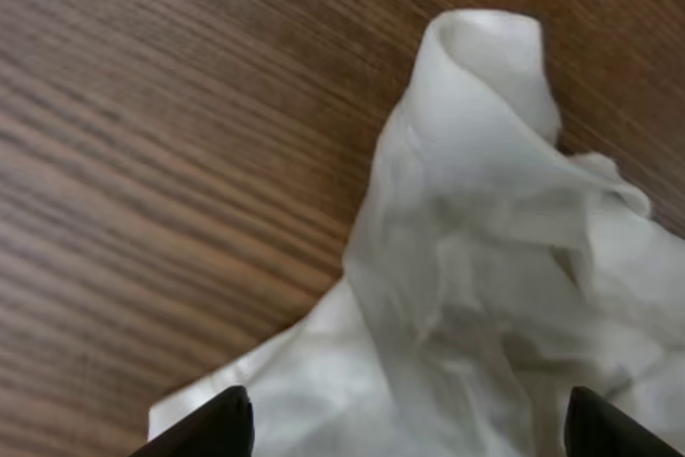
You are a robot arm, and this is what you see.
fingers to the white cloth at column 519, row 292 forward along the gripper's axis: 4.8 centimetres
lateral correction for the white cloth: Right
